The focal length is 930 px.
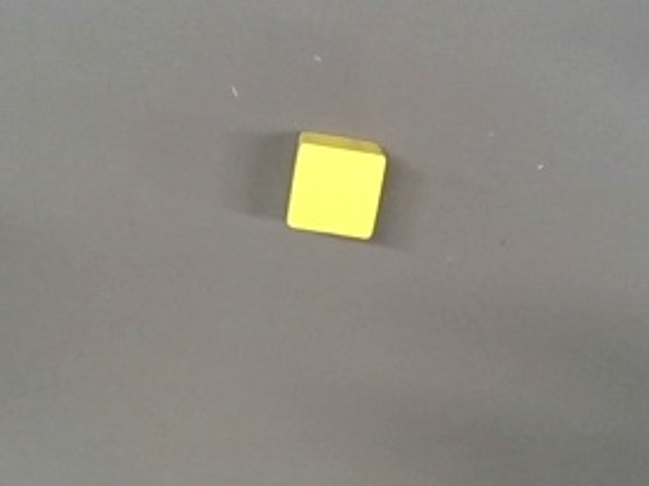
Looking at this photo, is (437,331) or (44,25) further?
(437,331)

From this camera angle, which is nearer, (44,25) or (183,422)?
(44,25)

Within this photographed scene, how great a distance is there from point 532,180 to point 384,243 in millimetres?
100

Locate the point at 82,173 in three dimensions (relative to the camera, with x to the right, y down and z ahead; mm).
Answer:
(-152, -44, 579)

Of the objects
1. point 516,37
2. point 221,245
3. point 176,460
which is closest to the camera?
point 516,37

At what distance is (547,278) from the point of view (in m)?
0.59

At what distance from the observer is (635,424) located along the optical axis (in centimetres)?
61.7

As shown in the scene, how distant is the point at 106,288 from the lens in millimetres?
599

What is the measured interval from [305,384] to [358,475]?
0.07 m

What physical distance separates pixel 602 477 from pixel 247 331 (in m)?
0.26

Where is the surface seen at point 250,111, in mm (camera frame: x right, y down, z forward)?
(-46, -81, 567)

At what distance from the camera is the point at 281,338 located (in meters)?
0.61

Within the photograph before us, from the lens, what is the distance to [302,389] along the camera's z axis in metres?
0.61

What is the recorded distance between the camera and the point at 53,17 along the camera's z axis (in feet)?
1.82

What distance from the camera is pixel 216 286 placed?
1.959ft

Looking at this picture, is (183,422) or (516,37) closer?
(516,37)

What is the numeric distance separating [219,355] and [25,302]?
13.1 centimetres

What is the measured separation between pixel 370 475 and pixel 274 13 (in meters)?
0.31

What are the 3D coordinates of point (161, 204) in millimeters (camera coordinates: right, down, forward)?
(-103, -24, 584)

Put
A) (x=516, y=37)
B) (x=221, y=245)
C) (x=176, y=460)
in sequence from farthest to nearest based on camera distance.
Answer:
(x=176, y=460)
(x=221, y=245)
(x=516, y=37)

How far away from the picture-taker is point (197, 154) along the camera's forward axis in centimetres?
57.5

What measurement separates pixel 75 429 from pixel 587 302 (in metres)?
0.35

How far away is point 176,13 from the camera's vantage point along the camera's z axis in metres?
0.55
